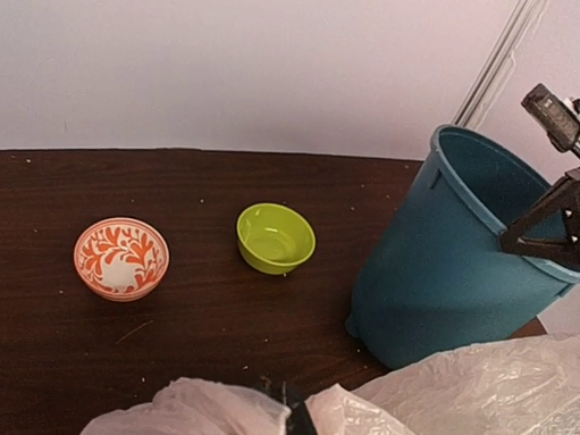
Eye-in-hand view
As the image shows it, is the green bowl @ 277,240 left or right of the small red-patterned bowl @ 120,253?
right
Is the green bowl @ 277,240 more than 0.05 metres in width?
yep
